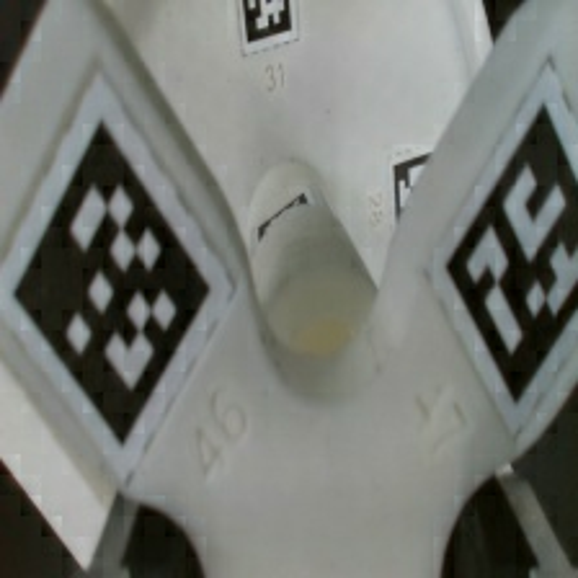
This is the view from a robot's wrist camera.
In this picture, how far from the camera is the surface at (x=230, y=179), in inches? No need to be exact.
8 in
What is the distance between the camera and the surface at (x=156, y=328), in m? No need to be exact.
0.06 m
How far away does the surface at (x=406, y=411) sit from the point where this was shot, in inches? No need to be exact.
3 in
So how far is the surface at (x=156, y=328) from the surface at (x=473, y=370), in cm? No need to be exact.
5 cm
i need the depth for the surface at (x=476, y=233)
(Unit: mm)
62 mm
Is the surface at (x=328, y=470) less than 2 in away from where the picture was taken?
no
